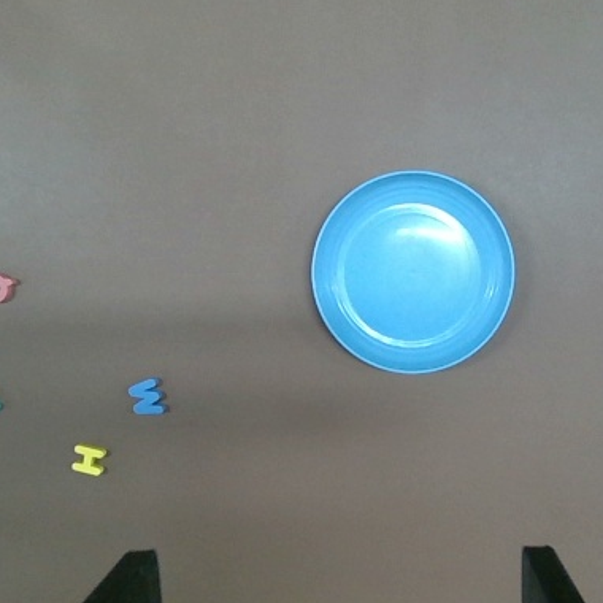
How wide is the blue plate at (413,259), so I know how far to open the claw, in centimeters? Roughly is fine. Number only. 20
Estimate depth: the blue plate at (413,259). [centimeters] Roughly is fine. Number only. 61
